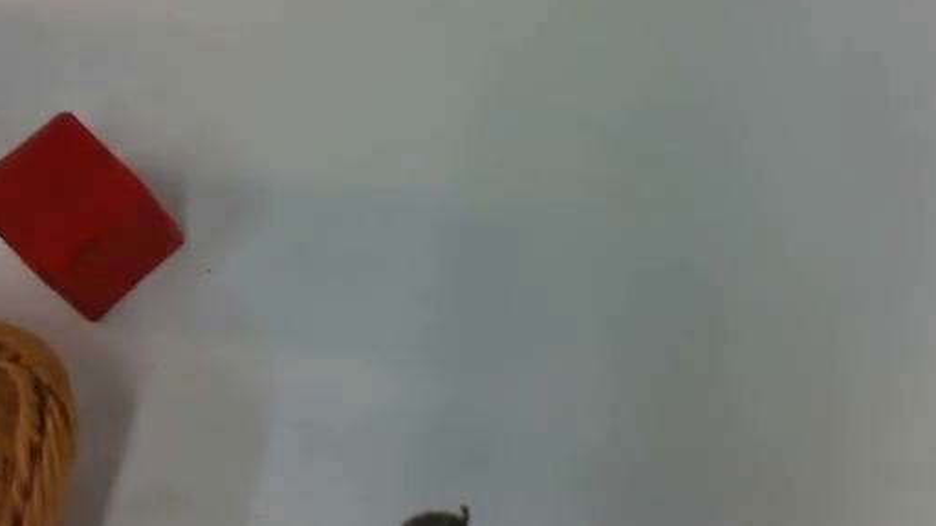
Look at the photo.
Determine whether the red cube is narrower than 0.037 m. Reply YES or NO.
NO

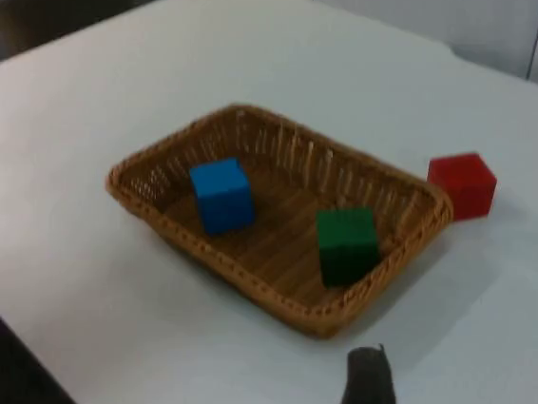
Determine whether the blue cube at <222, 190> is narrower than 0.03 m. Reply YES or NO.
NO

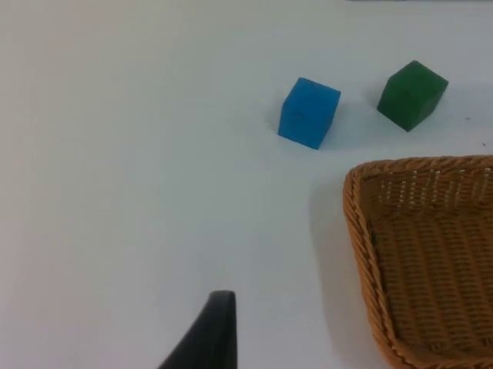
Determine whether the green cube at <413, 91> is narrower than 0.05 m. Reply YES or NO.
NO

